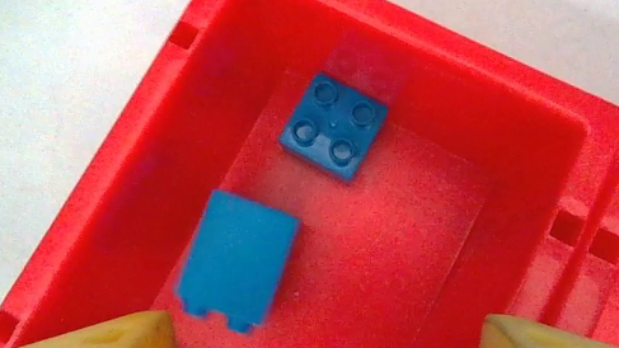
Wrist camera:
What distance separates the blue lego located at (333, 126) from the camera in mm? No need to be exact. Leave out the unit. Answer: 187
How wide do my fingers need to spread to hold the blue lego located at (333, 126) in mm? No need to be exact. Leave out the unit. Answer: 31
